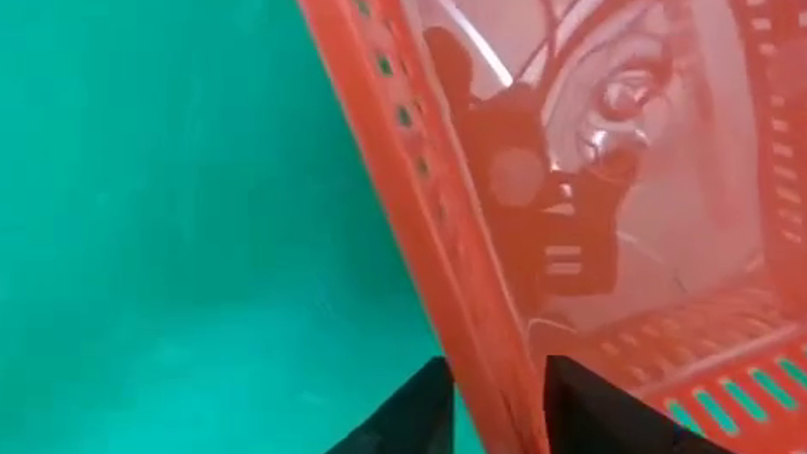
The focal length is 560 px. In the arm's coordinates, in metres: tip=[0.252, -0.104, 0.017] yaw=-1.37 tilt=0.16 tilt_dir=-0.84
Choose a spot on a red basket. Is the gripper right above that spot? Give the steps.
Red basket: at (677, 146)
Spot straight below the gripper: (497, 373)
Gap right in the image ~ 0.046 m
Gap up in the image ~ 0.043 m
Image right, in the arm's axes = (cos(yaw), sin(yaw)) = (cos(-1.37), sin(-1.37)) = (0.199, -0.980)
Image up, in the arm's axes = (-sin(yaw), cos(yaw)) = (0.980, 0.199)
Move = gap right * image right + gap up * image up = 0.046 * (0.199, -0.980) + 0.043 * (0.980, 0.199) = (0.051, -0.037) m
New position = tip + move = (0.252, -0.104) + (0.051, -0.037) = (0.303, -0.141) m
Distance to move = sqrt(0.051**2 + (-0.037)**2) = 0.063 m
Lined up (within 0.02 m)? 0.063 >= 0.02, so no
